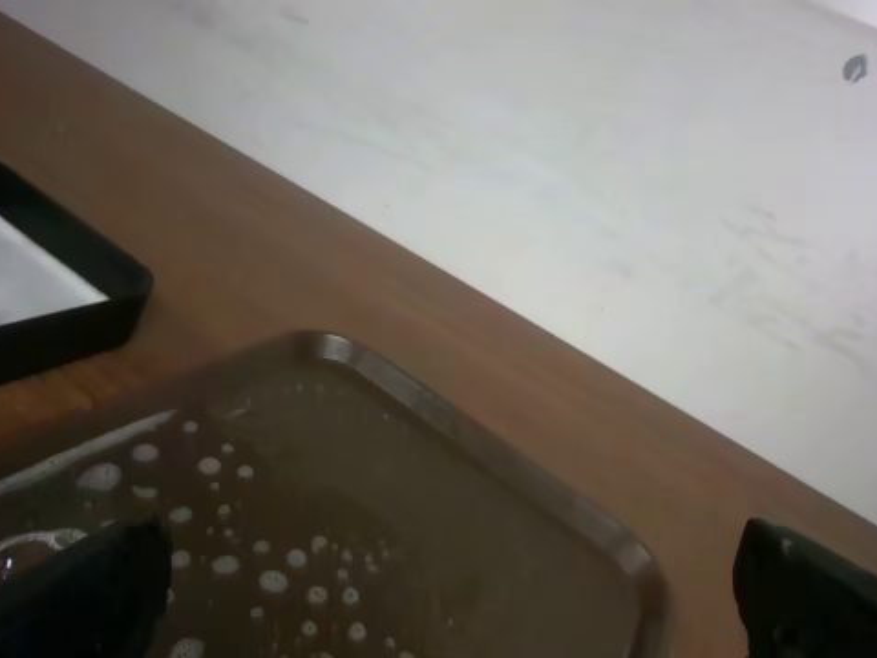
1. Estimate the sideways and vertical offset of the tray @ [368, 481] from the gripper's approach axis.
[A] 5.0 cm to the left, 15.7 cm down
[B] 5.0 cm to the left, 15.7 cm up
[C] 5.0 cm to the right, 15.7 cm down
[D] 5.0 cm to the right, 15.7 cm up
A
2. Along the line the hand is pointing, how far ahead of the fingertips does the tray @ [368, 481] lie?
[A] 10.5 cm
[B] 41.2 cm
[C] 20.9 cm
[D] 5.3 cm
C
